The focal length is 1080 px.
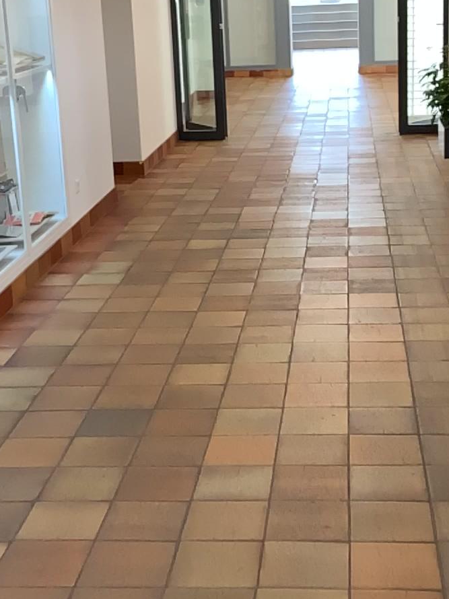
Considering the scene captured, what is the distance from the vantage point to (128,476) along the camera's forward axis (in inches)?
144

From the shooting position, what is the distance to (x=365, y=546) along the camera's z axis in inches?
124

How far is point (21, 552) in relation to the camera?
10.6 feet

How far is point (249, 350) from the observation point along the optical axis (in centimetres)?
477

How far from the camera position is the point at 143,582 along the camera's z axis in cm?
304

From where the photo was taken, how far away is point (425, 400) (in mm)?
4112

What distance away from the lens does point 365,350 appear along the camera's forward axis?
4.67m
